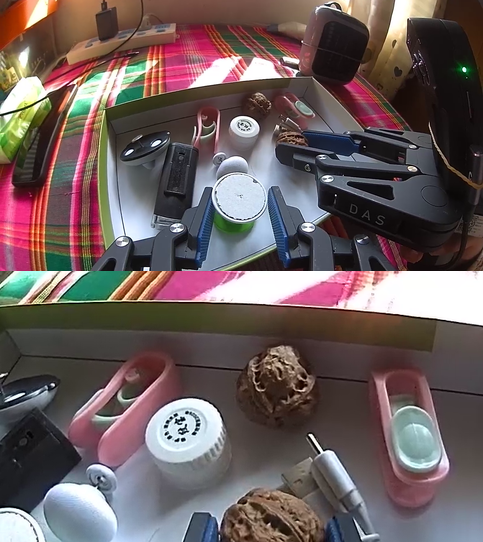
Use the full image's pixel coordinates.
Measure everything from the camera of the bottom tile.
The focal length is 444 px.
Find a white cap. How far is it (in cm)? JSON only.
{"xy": [189, 438], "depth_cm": 14.1}
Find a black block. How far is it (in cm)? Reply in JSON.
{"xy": [12, 467], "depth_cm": 14.0}
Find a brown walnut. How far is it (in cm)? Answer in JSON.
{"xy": [270, 535], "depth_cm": 11.3}
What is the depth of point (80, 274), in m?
0.256
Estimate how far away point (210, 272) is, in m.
0.234
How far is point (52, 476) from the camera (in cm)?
15.3
